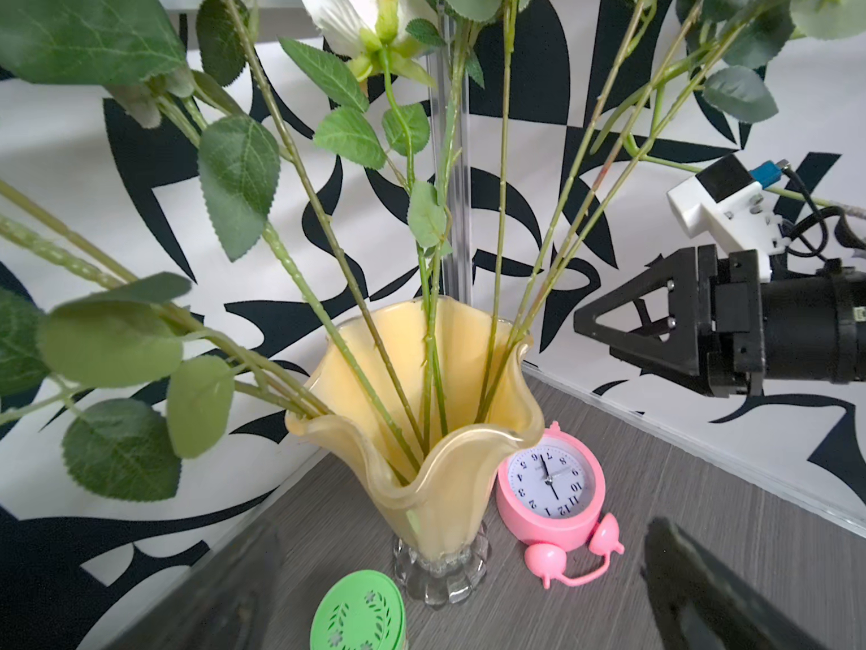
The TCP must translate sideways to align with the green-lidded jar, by 7 cm left.
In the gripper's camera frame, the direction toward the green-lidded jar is down.
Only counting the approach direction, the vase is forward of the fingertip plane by 8 cm.
